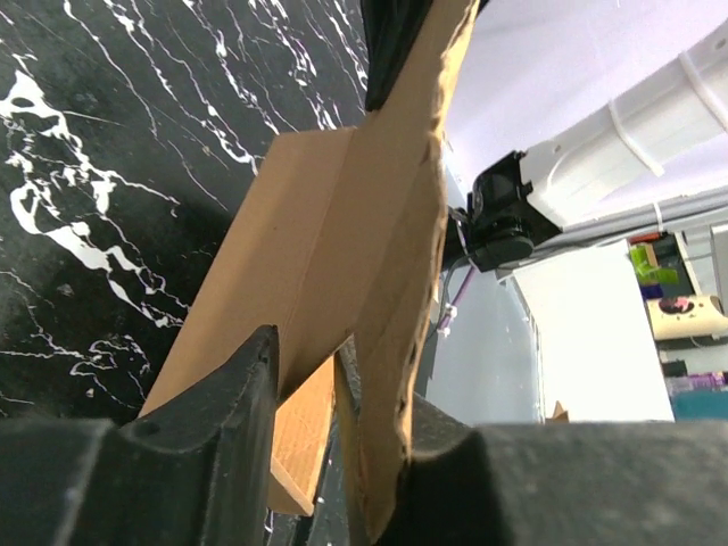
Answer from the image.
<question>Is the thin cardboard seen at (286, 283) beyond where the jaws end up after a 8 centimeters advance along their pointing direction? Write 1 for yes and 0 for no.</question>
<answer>0</answer>
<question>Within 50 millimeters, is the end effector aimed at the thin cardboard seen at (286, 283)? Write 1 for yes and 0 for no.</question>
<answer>1</answer>
